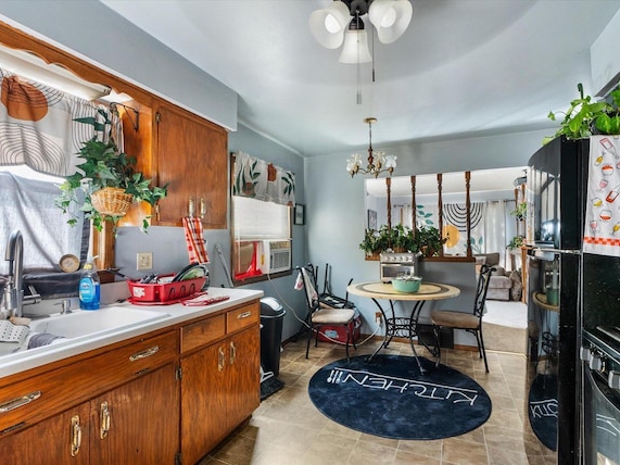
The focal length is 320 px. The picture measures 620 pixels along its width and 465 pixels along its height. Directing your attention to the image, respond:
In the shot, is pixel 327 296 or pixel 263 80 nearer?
pixel 263 80

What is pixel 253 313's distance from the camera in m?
2.25

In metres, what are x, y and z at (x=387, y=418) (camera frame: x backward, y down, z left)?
(-2.32, 1.33, -0.55)

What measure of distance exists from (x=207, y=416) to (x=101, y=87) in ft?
6.16

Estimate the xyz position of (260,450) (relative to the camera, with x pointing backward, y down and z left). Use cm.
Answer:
(-199, 133, 31)

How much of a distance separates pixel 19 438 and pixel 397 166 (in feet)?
13.0

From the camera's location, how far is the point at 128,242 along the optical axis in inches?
82.6

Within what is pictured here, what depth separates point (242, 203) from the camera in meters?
3.31

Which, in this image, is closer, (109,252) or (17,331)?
(17,331)

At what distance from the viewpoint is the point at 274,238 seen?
381cm

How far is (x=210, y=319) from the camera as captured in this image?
1852 mm

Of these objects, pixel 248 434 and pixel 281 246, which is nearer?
pixel 248 434

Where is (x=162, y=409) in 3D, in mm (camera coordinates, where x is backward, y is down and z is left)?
(-1549, 842, 704)

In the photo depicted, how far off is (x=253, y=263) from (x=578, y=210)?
9.13 ft

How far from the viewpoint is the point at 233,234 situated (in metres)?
3.15

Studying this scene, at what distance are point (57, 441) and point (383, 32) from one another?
2070 millimetres

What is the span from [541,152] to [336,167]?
9.78 ft

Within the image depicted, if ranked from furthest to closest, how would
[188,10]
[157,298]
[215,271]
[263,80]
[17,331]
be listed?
[215,271], [263,80], [157,298], [188,10], [17,331]

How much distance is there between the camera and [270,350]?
9.52 feet

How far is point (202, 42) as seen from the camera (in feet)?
6.25

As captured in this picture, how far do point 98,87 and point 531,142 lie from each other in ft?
13.0

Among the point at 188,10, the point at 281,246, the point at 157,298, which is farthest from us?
the point at 281,246

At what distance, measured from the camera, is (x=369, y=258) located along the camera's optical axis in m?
4.19
